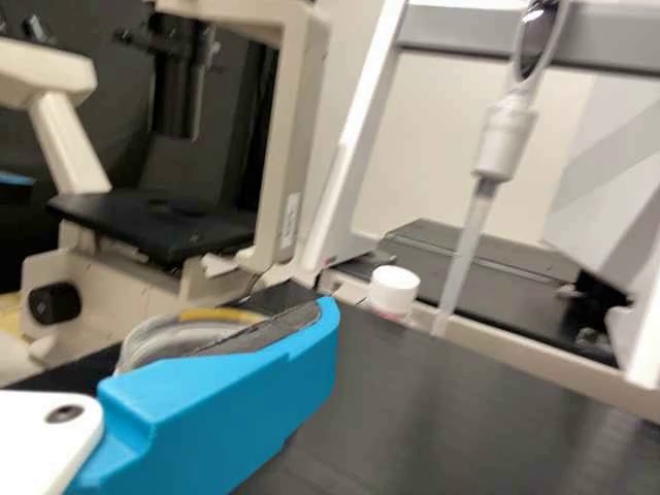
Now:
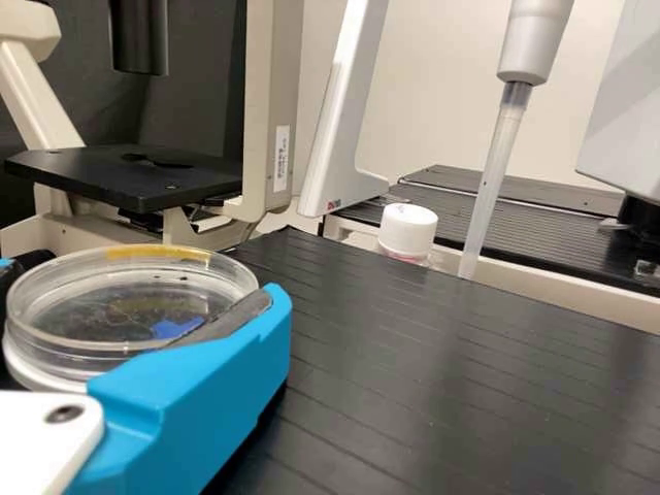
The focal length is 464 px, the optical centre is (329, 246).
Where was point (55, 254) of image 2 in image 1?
[76, 287]
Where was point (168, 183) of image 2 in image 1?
[192, 234]
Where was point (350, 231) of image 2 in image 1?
[341, 283]
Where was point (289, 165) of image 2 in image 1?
[295, 226]
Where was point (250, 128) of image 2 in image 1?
[266, 196]
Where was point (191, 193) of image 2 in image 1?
[212, 244]
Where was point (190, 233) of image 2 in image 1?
[204, 279]
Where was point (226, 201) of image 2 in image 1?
[239, 251]
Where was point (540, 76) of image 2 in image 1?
[507, 175]
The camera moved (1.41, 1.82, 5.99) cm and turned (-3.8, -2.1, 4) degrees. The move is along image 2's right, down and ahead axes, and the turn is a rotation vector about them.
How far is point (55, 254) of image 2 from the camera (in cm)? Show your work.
Match in image 1: (76, 287)
Lens distortion: small
With the camera's turn undone = (76, 287) rotated by (3.8, 2.1, -4) degrees = (101, 272)
Parallax in x = 101 - 55 = 46 px
Pixels from centre = 101 - 329 = -228 px
Depth = (focal length × move right - pixels from centre × move ahead) / parallax = (464 × 1.41 - (-228) × 5.99) / 46 = (654.24 - (-1365.72)) / 46 = 2019.96 / 46 = 43.9 cm
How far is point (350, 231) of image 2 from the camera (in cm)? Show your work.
Match in image 1: (341, 283)
Lens distortion: small
With the camera's turn undone = (341, 283) rotated by (3.8, 2.1, -4) degrees = (359, 251)
Parallax in y = 251 - 231 = 20 px
Pixels from centre = 251 - 246 = 5 px
Depth = (focal length × move down - pixels from centre × move ahead) / parallax = (464 × 1.82 - 5 × 5.99) / 20 = (844.48 - 29.95) / 20 = 814.53 / 20 = 40.7 cm
